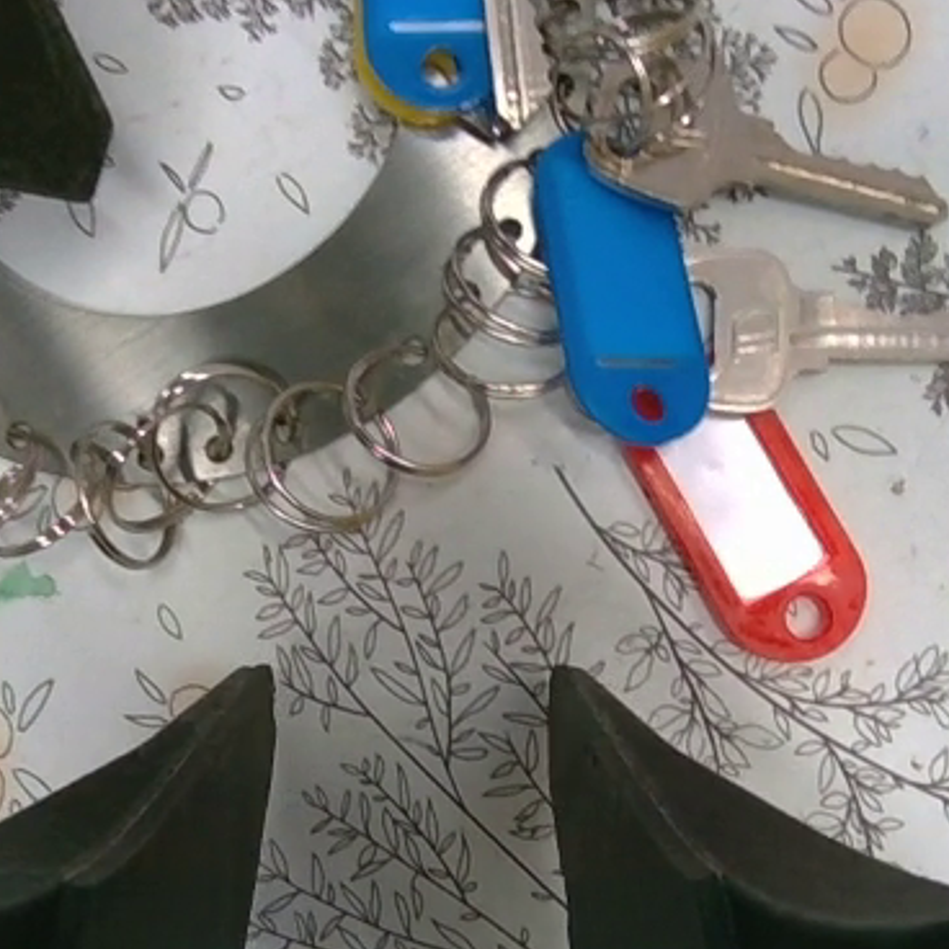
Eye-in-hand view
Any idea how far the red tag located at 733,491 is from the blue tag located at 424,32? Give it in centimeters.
Straight-line distance, the red tag located at 733,491 to the blue tag located at 424,32: 8.0 cm.
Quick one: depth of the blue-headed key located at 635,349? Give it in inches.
The blue-headed key located at 635,349 sits 5.5 in from the camera.
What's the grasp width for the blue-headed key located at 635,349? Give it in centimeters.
The blue-headed key located at 635,349 is approximately 1.9 cm in width.
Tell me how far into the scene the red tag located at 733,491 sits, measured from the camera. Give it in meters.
From the lens, the red tag located at 733,491 is about 0.151 m away.
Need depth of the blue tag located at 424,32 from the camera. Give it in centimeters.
In this image, the depth of the blue tag located at 424,32 is roughly 14.4 cm.
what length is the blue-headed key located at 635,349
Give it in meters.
Measured end to end, the blue-headed key located at 635,349 is approximately 0.040 m.
